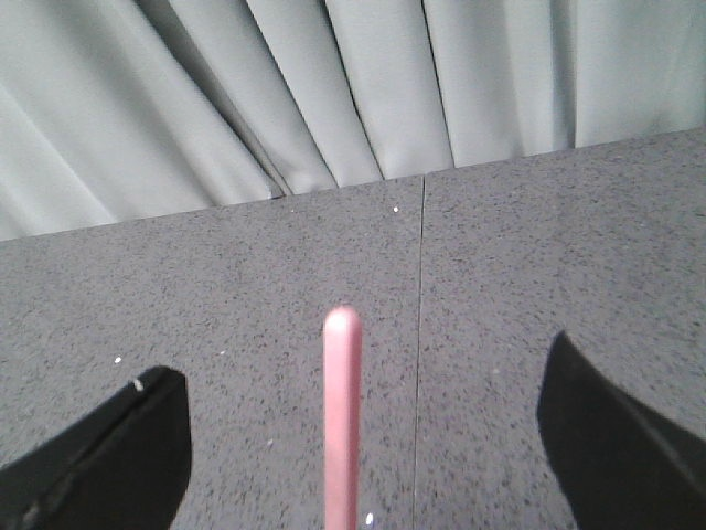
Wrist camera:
1. camera to the pale pink chopstick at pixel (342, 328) distance pls
Answer in a sentence.
The camera's distance to the pale pink chopstick comes out to 12.5 centimeters.
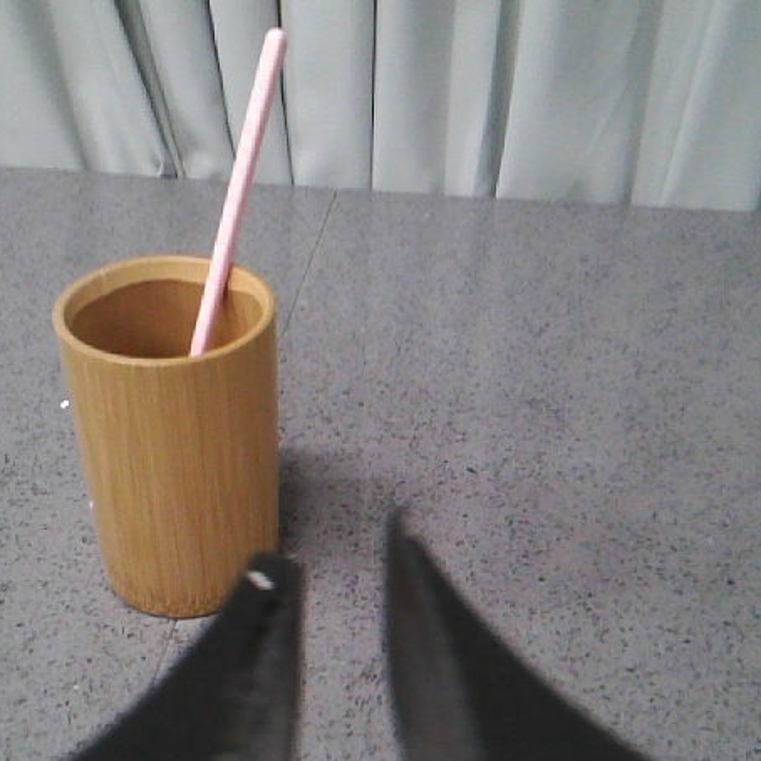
2. camera to the pale pink chopstick distance pls
Answer in a sentence.
The camera's distance to the pale pink chopstick comes out to 31.2 centimeters.
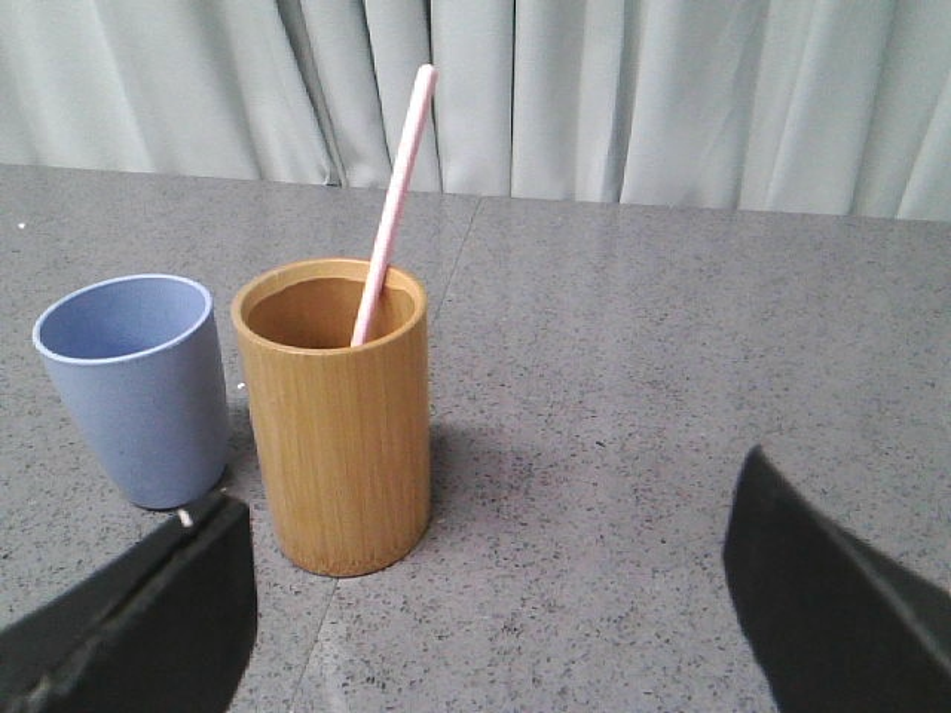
3. camera to the pale pink chopstick distance pls
Answer in a sentence.
The camera's distance to the pale pink chopstick comes out to 32.0 centimeters.
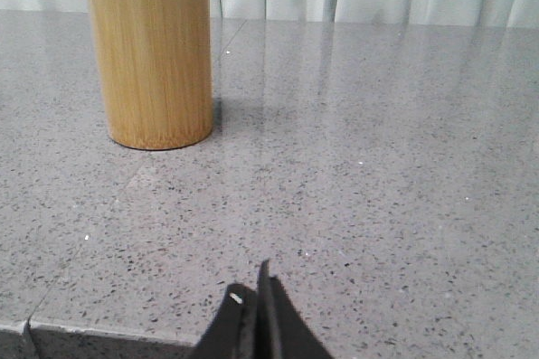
4. camera to the bamboo cylinder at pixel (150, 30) distance pls
Answer in a sentence.
The camera's distance to the bamboo cylinder comes out to 27.9 centimeters.
